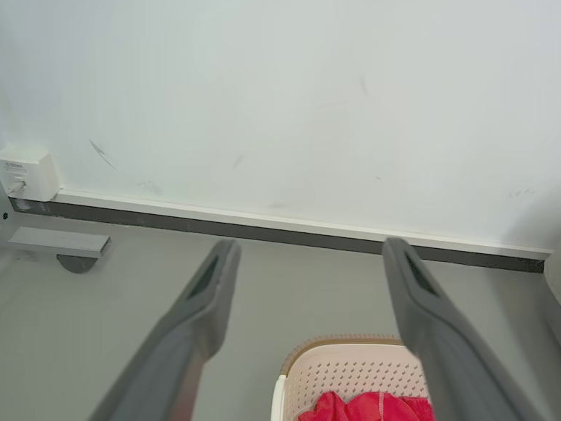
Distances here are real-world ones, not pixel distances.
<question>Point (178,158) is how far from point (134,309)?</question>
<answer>approx. 12in</answer>
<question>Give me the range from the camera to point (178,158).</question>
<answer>approx. 28in</answer>
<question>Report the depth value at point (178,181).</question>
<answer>approx. 29in</answer>
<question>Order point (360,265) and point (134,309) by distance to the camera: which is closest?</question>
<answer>point (134,309)</answer>
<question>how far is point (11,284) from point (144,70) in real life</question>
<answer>approx. 18in</answer>
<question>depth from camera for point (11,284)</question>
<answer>approx. 26in</answer>
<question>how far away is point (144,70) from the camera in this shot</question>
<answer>approx. 24in</answer>
